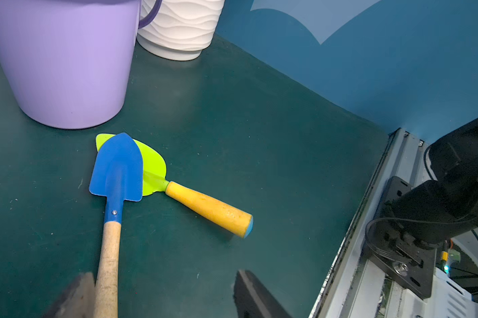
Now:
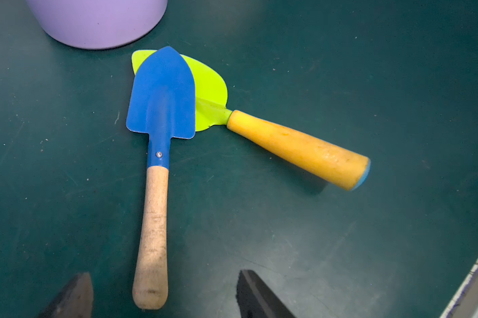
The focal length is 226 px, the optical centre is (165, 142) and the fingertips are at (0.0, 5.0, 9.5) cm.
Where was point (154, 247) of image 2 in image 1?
[108, 284]
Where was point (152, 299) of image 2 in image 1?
out of view
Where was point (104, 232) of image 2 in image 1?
[64, 278]
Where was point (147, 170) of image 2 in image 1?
[104, 225]
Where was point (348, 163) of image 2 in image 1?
[240, 218]
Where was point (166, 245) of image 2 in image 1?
[117, 284]
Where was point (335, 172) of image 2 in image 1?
[233, 224]
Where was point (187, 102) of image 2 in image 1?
[137, 173]
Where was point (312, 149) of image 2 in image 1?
[219, 209]
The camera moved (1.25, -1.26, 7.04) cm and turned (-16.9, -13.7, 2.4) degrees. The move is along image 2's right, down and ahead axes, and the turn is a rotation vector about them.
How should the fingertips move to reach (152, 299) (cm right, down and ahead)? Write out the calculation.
Match in image 1: out of view, so can't triangulate
Depth ~ 13.4 cm
Right of the camera ~ -0.8 cm
Down from the camera ~ 8.7 cm
Offset = (right, down, depth) - fingertips = (-0.8, 8.7, 13.4) - (0.0, 5.0, 9.5) = (-0.8, 3.7, 3.9) cm
Would closing now pinch that exact spot? no
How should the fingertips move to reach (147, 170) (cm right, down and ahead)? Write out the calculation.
Match in image 1: (104, 225)
Lens distortion: small
Corrected for the turn = (104, 225) rotated by (16.9, 13.7, -2.4) degrees = (164, 154)
Shift in x = 164 - 147 = 17 px
Pixels from centre = 164 - 165 = -1 px
Depth = (focal length * move right - pixels from centre * move ahead) / shift = (226 * 1.25 - (-1) * 7.04) / 17 = (282.5 - (-7.04)) / 17 = 289.54 / 17 = 17.0 cm
Right of the camera = (x - centre x) * depth / focal length = (147 - 165) * 17.0 / 226 = -1.4 cm
Down from the camera = (y - centre y) * depth / focal length = (170 - 142) * 17.0 / 226 = 2.1 cm
Offset = (right, down, depth) - fingertips = (-1.4, 2.1, 17.0) - (0.0, 5.0, 9.5) = (-1.4, -2.9, 7.5) cm
Would closing now pinch that exact spot? no
